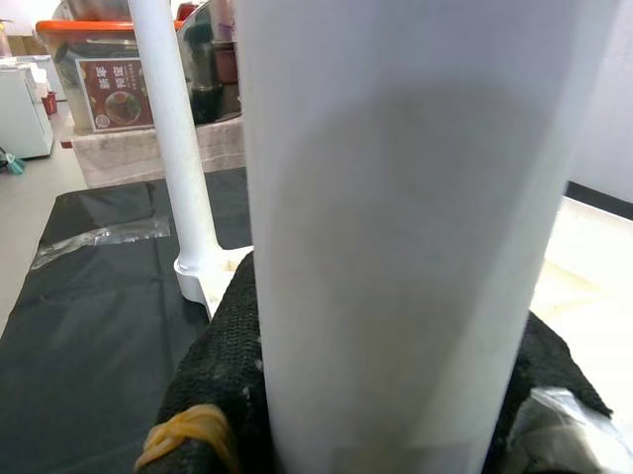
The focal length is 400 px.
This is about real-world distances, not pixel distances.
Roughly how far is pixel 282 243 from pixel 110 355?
14.68 inches

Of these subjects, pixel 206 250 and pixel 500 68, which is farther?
pixel 206 250

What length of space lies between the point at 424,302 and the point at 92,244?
58.5 centimetres

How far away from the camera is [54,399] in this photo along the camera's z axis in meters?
0.32

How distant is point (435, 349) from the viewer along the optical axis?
0.06 metres

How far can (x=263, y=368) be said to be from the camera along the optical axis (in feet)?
0.21

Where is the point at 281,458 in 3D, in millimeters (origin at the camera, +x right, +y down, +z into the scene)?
(-7, 37, 65)

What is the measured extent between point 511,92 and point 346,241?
29 mm

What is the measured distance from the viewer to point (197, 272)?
408 mm

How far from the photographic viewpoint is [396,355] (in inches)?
2.52

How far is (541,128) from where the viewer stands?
0.170ft

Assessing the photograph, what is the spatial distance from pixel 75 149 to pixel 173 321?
0.96 m

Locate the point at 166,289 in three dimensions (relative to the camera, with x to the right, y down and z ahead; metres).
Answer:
(-0.177, 0.067, 0.452)

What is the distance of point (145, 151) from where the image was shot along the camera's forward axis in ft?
4.00

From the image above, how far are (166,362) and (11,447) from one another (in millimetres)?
116

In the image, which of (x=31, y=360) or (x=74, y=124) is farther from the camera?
(x=74, y=124)

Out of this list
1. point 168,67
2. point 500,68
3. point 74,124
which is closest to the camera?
point 500,68

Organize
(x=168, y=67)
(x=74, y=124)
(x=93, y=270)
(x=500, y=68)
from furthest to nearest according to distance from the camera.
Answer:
(x=74, y=124)
(x=93, y=270)
(x=168, y=67)
(x=500, y=68)

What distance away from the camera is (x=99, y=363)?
1.168 feet

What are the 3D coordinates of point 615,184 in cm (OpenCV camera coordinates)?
(51.5, -8.2, 69.8)

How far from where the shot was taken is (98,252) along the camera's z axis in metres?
0.53

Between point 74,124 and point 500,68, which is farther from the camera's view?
point 74,124

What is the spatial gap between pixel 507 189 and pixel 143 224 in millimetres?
613
